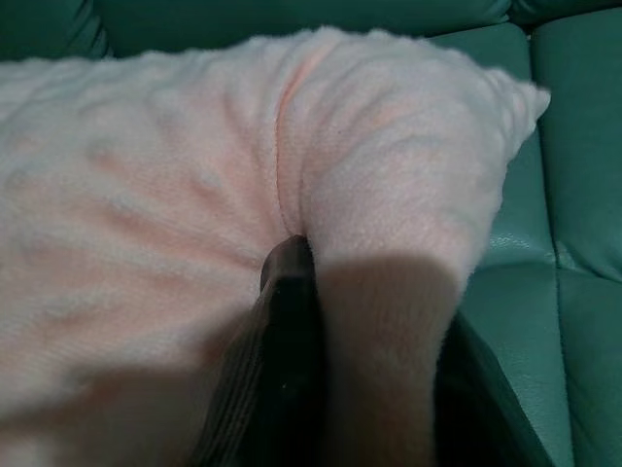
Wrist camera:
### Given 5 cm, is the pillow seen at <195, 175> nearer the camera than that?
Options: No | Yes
No

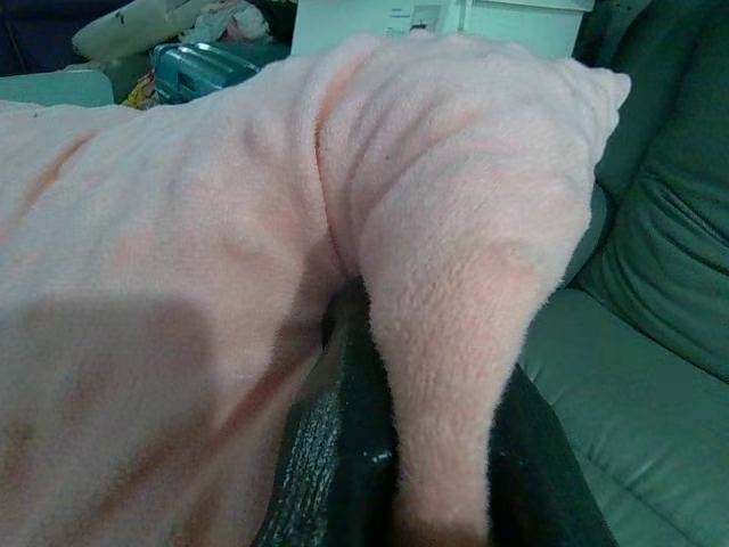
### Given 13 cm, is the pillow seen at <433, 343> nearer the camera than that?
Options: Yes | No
Yes

